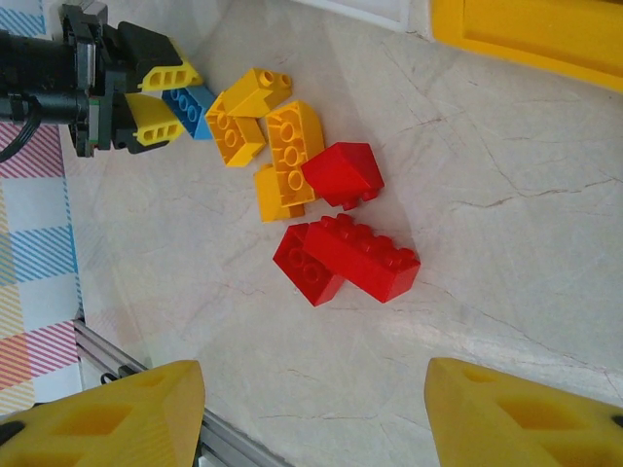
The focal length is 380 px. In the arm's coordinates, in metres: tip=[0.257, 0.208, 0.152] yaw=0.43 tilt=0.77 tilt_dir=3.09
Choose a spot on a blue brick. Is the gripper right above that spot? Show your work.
Blue brick: pixel (189, 102)
Going straight down, the gripper lands at: (490, 273)
Offset right in the image ≈ -0.229 m
Offset up in the image ≈ 0.115 m
Image right, in the arm's axes = (cos(yaw), sin(yaw)) = (cos(0.43), sin(0.43)) = (0.909, 0.417)
Image up, in the arm's axes = (-sin(yaw), cos(yaw)) = (-0.417, 0.909)
Move = offset right × image right + offset up × image up = -0.229 × (0.909, 0.417) + 0.115 × (-0.417, 0.909) = (-0.256, 0.009) m
New position = tip + move = (0.257, 0.208) + (-0.256, 0.009) = (0.001, 0.217) m
Distance to move = √((-0.256)² + 0.009²) = 0.256 m
Lined up (within 0.02 m)? 0.256 ≥ 0.02, so no
